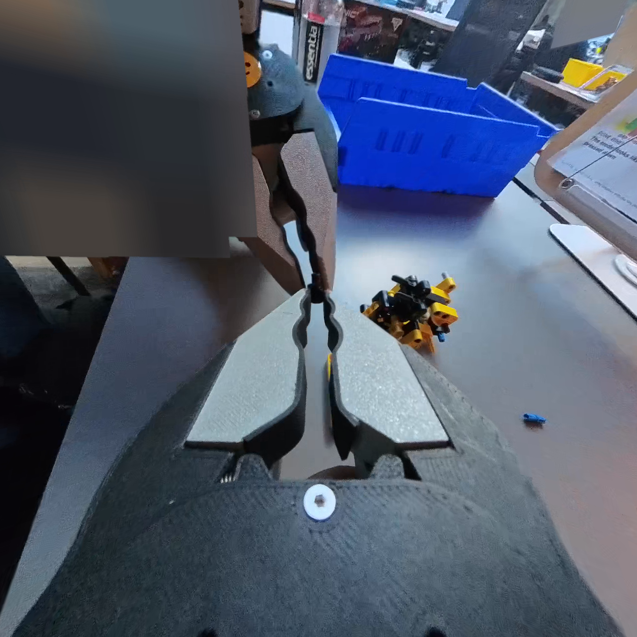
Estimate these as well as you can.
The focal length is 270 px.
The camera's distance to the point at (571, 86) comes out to 65.1 inches.
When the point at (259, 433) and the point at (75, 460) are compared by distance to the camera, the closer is the point at (259, 433).
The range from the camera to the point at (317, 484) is 2.1 inches.
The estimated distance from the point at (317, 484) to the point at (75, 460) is 6.7 inches.
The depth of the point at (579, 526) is 6.5 inches.
